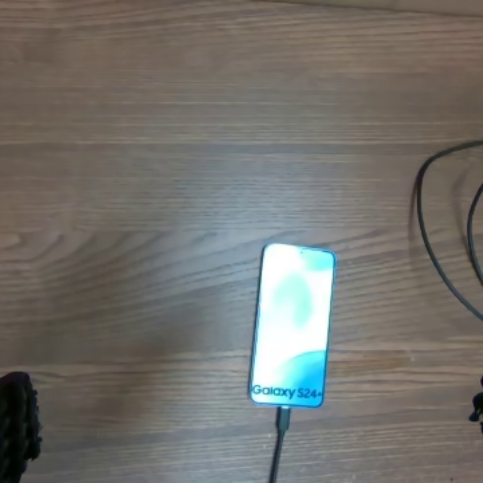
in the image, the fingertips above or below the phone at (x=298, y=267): below
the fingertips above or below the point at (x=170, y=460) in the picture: above
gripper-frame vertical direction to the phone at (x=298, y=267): down
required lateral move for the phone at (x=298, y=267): right
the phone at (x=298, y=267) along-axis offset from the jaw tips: 318 millimeters
